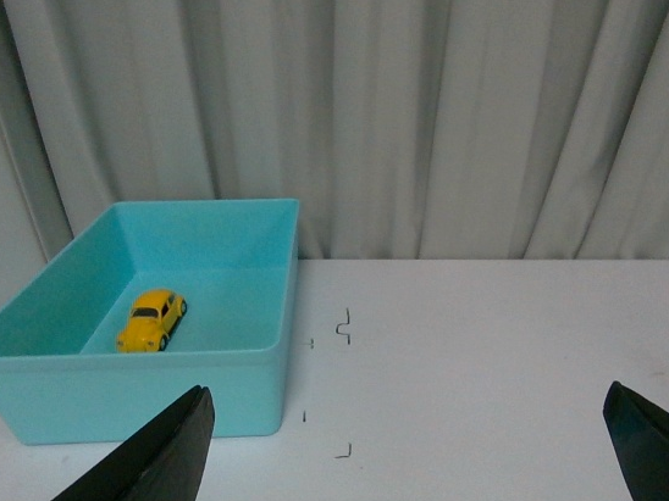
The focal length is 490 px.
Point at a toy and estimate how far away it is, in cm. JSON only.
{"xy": [158, 310], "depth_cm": 50.9}
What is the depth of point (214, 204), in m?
0.583
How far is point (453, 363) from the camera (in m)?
0.520
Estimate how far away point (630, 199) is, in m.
0.591
